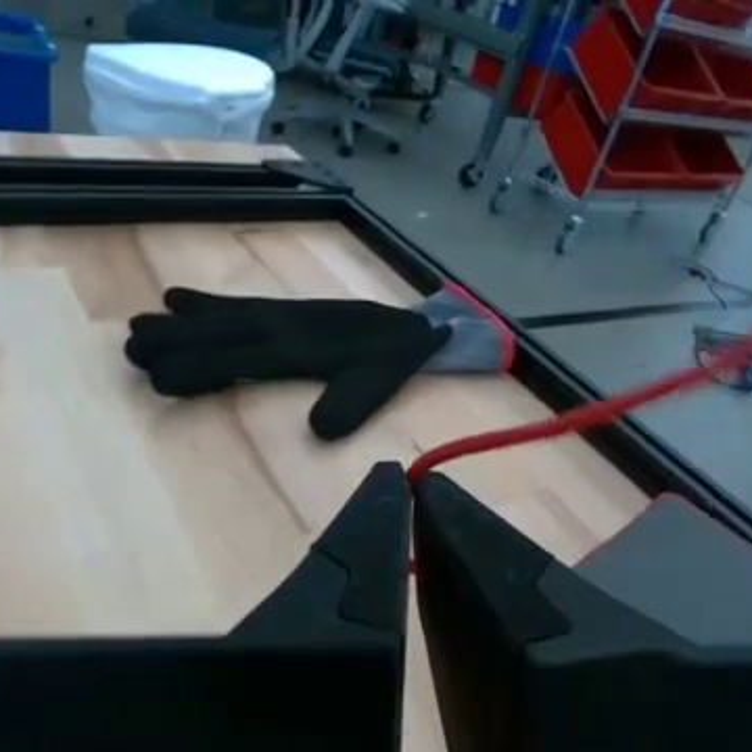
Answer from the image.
Q: Does the black glove appear on the right-hand side relative to the gripper?
A: no
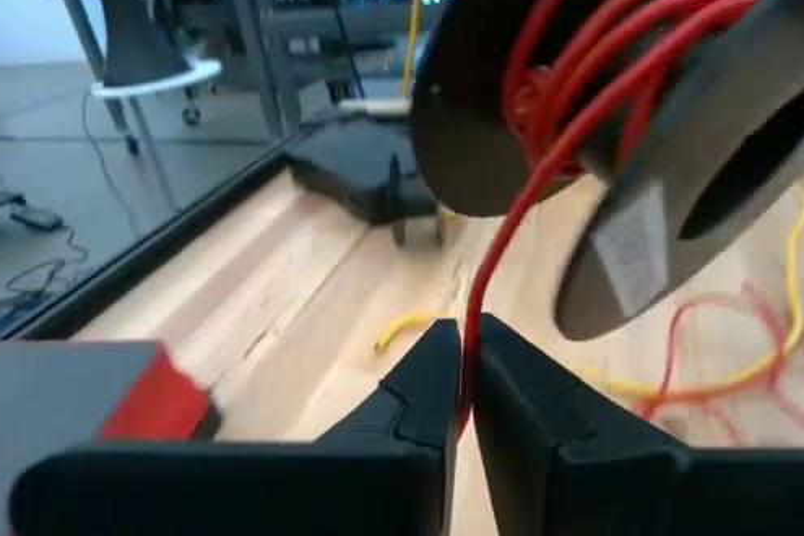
Q: Does the black spool @ x=741, y=132 appear on the right-hand side relative to the gripper?
A: yes
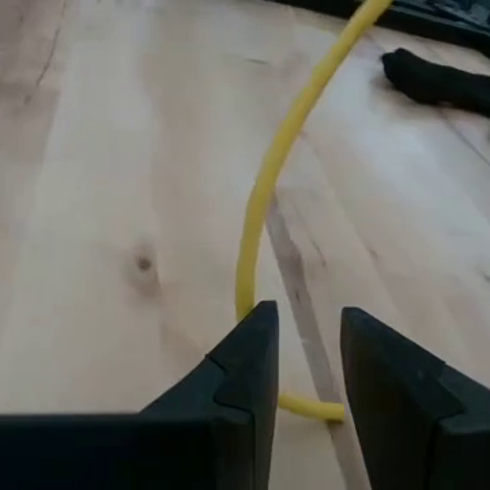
Q: Does the black glove @ x=472, y=83 appear on the right-hand side relative to the gripper?
A: yes
